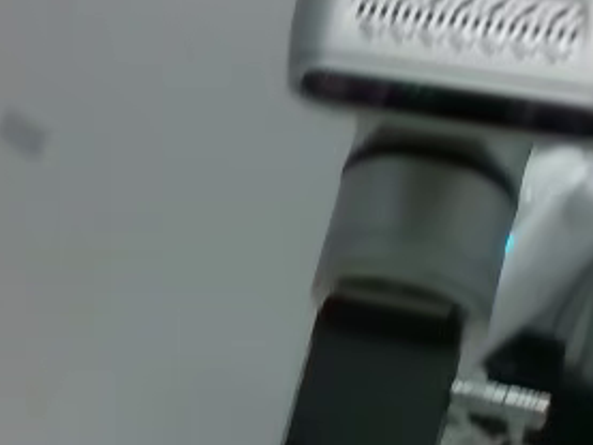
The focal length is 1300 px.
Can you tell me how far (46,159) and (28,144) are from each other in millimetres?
14

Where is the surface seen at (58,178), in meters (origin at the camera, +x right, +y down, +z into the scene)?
(-0.144, -0.027, 0.786)

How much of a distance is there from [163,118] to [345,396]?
1.396 feet

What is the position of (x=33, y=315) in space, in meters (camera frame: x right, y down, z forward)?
(-0.161, 0.057, 0.789)

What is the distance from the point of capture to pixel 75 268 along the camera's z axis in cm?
78.8

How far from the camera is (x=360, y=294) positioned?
39.5 cm

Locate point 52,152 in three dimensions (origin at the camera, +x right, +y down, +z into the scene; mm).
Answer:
(-148, -43, 785)

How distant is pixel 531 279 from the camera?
190.8cm

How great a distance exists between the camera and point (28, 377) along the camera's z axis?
31.11 inches

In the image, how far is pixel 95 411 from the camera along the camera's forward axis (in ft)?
2.598

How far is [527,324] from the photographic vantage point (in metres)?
1.967

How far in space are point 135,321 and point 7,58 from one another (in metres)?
0.177

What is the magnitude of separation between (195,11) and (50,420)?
0.867 ft

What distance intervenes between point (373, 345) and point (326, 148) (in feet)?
1.326

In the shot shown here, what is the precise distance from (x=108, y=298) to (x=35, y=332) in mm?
50

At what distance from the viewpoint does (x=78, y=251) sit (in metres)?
0.788

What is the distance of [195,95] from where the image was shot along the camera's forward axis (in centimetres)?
78.5

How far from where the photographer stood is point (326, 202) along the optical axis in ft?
2.583
